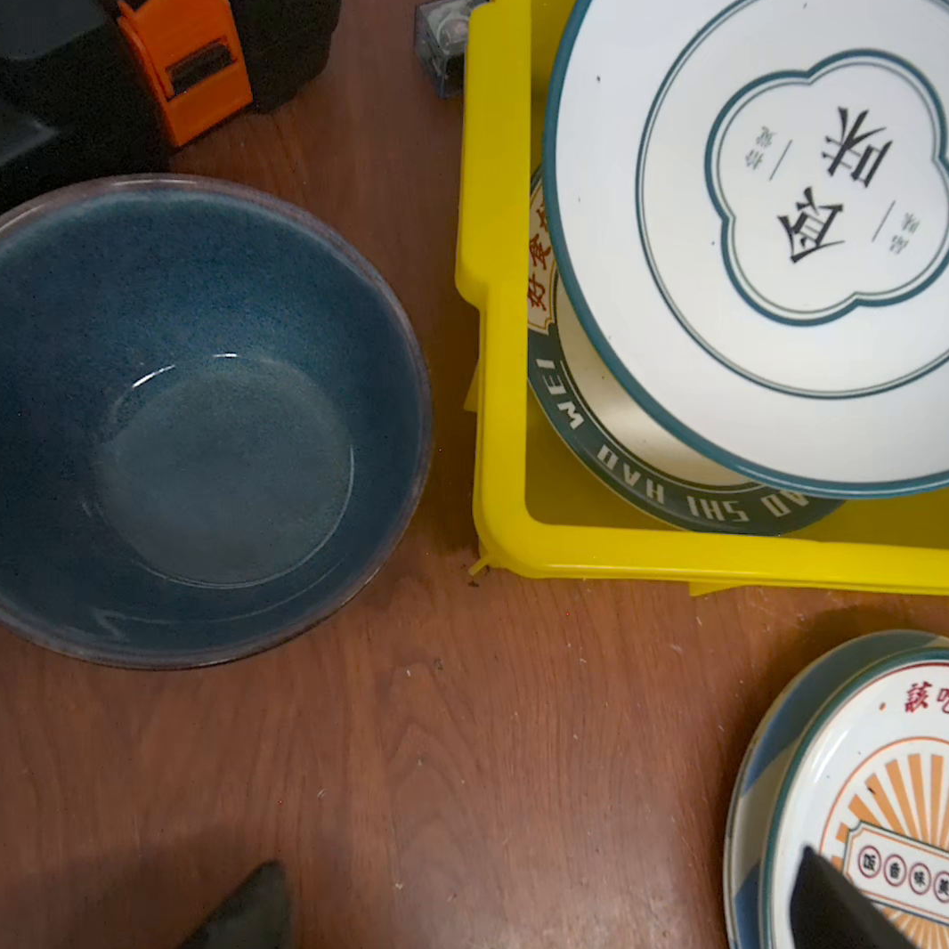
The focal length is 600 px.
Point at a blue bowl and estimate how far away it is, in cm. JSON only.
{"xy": [156, 417], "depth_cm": 22.4}
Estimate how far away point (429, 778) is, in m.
0.238
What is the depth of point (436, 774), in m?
0.239
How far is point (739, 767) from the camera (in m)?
0.275
